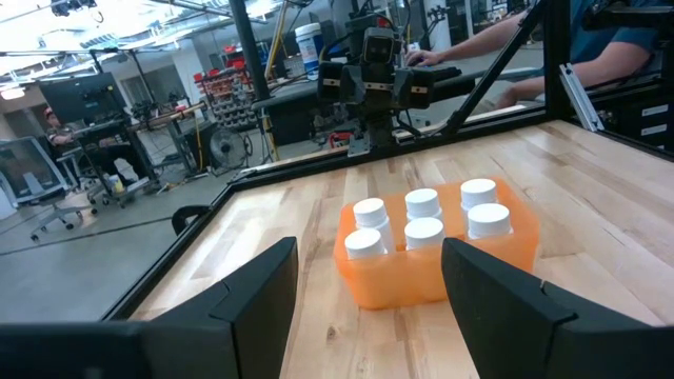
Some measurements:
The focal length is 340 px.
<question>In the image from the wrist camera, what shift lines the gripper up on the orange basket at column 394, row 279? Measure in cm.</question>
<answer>right: 4.0 and down: 13.0</answer>
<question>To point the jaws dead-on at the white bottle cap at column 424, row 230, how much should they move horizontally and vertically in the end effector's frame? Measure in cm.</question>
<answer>right: 6.8 and down: 8.5</answer>
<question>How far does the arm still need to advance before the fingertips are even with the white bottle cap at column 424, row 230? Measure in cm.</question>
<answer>19.1</answer>
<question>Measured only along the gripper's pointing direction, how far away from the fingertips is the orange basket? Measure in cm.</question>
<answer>17.6</answer>
